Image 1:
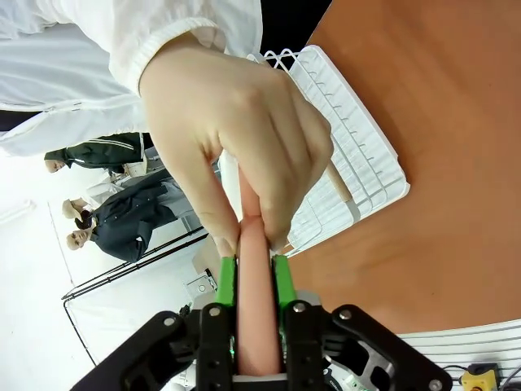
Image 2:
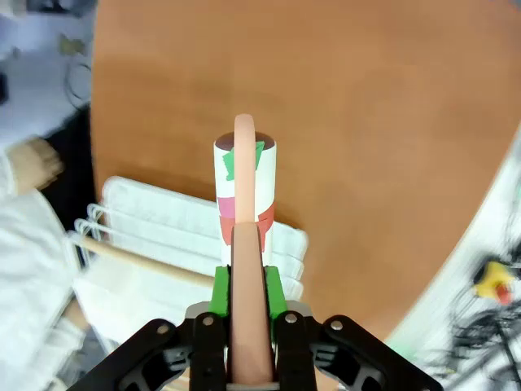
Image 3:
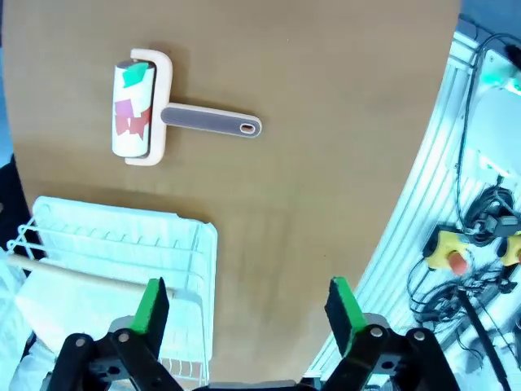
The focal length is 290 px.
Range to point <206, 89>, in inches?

12.8

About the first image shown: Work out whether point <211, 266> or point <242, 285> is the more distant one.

point <211, 266>

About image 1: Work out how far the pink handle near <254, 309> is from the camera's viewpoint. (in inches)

4.5

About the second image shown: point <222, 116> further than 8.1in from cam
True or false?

True.

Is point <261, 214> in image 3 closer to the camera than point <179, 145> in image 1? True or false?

False.

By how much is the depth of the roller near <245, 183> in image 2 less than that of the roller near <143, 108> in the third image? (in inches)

5.2

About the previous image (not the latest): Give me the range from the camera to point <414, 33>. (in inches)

10.7

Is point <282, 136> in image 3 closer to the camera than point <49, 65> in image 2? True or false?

True.

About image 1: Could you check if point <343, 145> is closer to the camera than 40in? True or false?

True.

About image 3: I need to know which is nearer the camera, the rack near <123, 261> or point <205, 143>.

point <205, 143>

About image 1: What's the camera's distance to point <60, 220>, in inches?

165.2

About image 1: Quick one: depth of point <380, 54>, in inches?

15.4

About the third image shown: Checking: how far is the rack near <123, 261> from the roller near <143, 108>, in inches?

11.2

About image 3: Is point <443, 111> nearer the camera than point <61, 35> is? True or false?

False.

